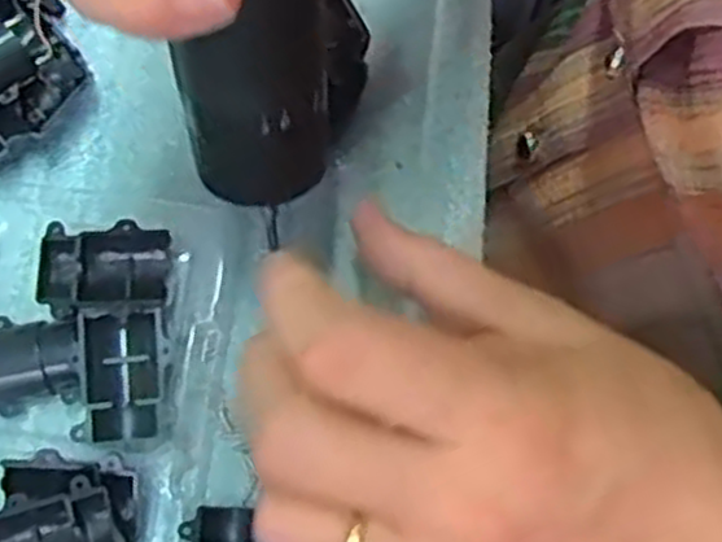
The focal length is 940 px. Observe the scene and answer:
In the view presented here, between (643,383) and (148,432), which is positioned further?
(148,432)

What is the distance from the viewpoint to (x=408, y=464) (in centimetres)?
20.3

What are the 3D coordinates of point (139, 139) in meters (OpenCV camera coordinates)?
(-0.073, -0.043, 0.307)

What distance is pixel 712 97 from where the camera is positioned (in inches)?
8.66

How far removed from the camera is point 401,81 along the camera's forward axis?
314 millimetres

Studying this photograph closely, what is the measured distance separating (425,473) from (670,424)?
6.2 cm

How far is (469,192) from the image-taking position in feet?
0.99

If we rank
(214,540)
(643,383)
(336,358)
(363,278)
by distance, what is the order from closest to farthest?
(336,358) → (643,383) → (214,540) → (363,278)

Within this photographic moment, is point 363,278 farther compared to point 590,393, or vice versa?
point 363,278

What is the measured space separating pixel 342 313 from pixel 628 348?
0.250ft

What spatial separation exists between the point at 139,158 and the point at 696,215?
0.564 ft

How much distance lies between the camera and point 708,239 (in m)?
0.23

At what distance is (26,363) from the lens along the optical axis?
0.27 meters

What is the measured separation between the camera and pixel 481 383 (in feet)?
0.66

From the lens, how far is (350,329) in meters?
0.20

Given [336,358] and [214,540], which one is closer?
[336,358]

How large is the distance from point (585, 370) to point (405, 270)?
59 millimetres

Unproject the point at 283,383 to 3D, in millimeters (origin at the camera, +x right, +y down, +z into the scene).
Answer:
(-18, 25, 212)

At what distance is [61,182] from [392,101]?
0.11m

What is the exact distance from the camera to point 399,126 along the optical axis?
30.9 centimetres

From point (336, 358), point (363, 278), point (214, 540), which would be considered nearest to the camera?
point (336, 358)

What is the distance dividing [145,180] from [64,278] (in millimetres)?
43

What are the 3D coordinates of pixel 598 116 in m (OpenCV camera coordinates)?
(0.079, -0.052, 0.314)
